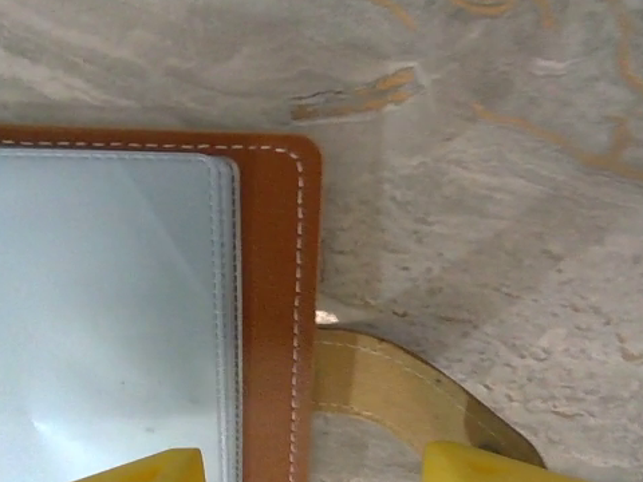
Tell me if pixel (611, 4) is nearer to the camera than 4 cm. (Y/N) N
Estimate how far from the lens pixel (261, 292) is. 10.1 cm
Give the depth of pixel (587, 8) relative to the camera. 9.6 cm
Measure how far pixel (587, 8) and pixel (482, 16) are from each other. 1.9 cm
Pixel (482, 16) closer than 17 cm to the lens? (Y/N) Y
